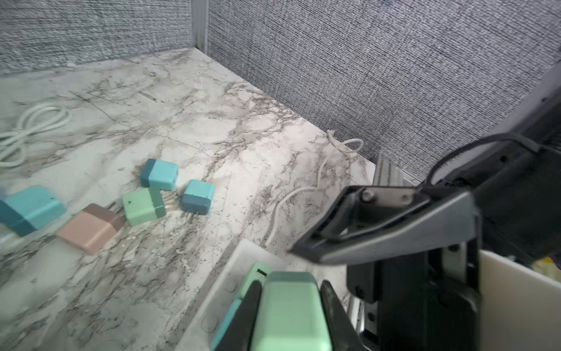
Between the surface at x=326, y=283 and the mint-green plug seen at x=290, y=310, the distance is 1 inch.
Of the white power strip seen at x=226, y=292 and the surface at x=244, y=109, nearest the camera position is the white power strip seen at x=226, y=292.
Along the camera's viewing axis, the surface at x=502, y=111 is 19 inches out.
The segment joining the surface at x=268, y=302 and the white power strip seen at x=226, y=292 has a length of 8 inches.
The camera is separated from the mint-green plug seen at x=290, y=310 by 3 inches.
The distance from the surface at x=354, y=165 to the surface at x=502, y=111 is 14 inches.
Along the camera's viewing axis, the surface at x=268, y=302 is 3 inches out.
